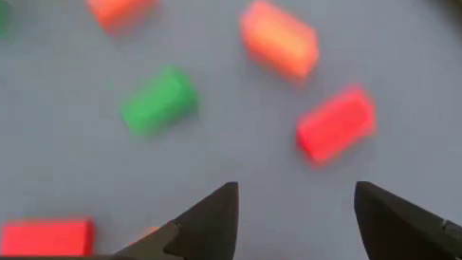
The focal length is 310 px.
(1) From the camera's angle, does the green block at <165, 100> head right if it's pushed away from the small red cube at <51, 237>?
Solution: yes
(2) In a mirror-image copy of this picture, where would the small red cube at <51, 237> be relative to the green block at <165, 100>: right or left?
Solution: right
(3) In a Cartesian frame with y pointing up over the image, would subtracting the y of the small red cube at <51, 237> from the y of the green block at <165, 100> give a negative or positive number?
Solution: positive
